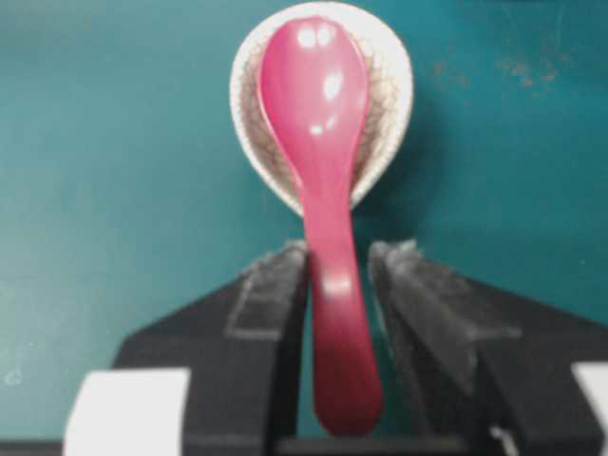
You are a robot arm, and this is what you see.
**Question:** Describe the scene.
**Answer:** A glossy pink spoon extends between the dark fingers of a gripper. Its bowl end is over a whitish, teardrop-shaped object with a fine crackled pattern. The surface behind them is a dark teal color.

**Question:** Camera-wise, the point at (234, 211) or the spoon located at (323, 191), which is closer?
**Answer:** The spoon located at (323, 191).

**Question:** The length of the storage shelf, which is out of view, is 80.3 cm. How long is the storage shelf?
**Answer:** The storage shelf is 80.3 cm long.

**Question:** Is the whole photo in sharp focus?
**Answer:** No, the image is soft, and the gripper in the foreground is especially blurry.

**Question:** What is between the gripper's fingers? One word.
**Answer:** Spoon

